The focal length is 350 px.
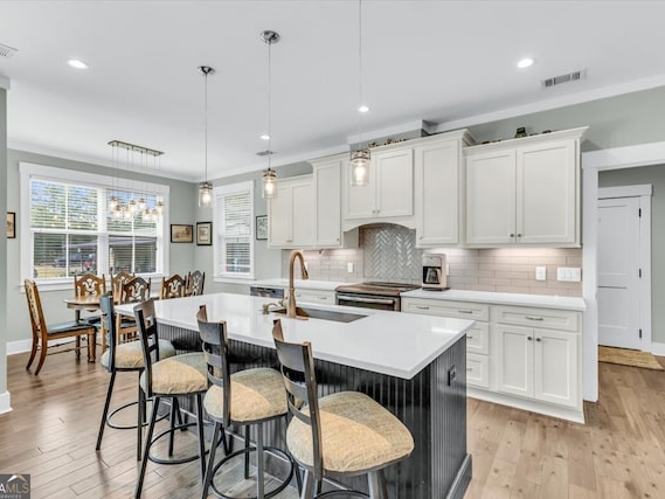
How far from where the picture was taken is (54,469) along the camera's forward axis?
2.20 meters

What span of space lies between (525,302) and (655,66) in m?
2.16

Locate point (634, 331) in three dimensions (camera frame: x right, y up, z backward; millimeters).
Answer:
(4143, -1126, -4829)

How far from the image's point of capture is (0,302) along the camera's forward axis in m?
2.98

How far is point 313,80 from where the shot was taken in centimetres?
303

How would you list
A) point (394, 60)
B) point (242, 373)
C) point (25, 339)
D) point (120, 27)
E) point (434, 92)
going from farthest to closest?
point (25, 339) > point (434, 92) > point (394, 60) > point (120, 27) > point (242, 373)

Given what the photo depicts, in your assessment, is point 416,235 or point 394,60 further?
point 416,235

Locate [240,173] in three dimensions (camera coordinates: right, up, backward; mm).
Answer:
(-1647, 1351, -6197)

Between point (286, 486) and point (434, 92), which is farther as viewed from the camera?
point (434, 92)

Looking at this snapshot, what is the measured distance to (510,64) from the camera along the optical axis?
2.80 m

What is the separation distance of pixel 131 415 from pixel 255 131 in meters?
3.27

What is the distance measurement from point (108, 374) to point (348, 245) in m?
3.16

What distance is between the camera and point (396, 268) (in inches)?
171

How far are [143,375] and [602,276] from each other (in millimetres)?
5838

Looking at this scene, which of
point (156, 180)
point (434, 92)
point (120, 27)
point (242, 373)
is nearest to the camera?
point (242, 373)

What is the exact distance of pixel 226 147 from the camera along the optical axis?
4.99m

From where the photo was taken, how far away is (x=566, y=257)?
3.35 metres

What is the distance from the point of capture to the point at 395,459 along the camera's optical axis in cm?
128

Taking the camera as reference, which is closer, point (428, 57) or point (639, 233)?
point (428, 57)

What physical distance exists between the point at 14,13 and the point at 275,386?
277 cm

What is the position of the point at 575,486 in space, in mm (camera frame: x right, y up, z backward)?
(1436, -1403, -2073)

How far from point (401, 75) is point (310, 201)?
7.18 ft

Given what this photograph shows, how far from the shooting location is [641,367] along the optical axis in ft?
13.6
